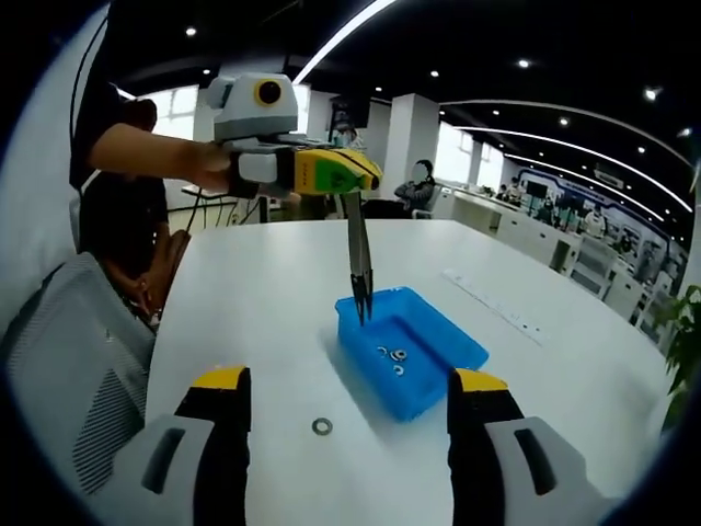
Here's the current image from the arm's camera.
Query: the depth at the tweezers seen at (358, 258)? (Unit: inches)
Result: I'd say 6.0 in.
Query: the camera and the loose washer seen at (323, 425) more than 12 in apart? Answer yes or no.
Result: No
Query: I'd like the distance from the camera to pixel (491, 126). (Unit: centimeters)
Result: Roughly 387.3 cm.
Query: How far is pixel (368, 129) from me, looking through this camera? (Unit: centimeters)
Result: Its depth is about 412.8 cm.
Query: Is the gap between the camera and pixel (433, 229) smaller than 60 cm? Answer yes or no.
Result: No
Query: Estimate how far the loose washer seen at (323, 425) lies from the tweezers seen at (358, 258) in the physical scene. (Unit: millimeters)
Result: Best guess: 162 mm.
